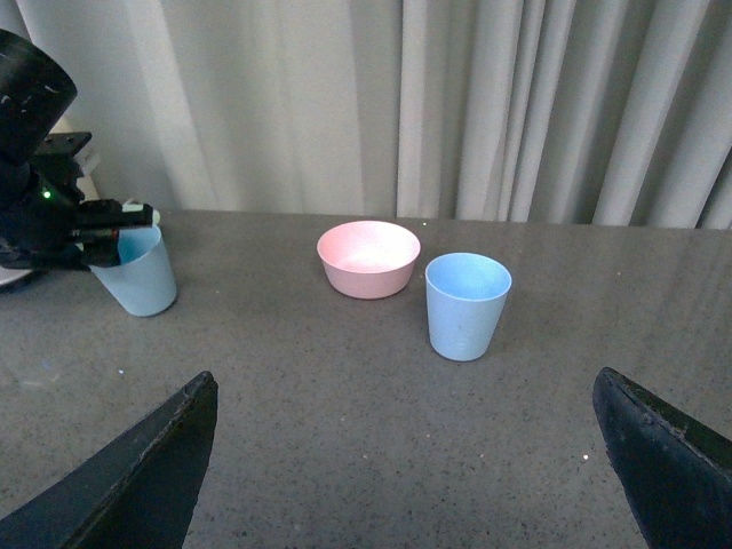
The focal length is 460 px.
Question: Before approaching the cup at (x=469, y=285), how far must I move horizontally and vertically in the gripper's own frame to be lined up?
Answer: Go 9.4 centimeters right and 16.4 centimeters down.

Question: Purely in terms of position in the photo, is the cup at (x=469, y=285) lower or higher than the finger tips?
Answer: In the photo, the cup at (x=469, y=285) appears higher than the finger tips.

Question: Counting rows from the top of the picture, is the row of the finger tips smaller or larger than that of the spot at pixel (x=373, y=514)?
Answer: The row number is smaller for the finger tips.

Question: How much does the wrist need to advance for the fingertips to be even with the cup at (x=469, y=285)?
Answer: It's 31.7 centimeters.

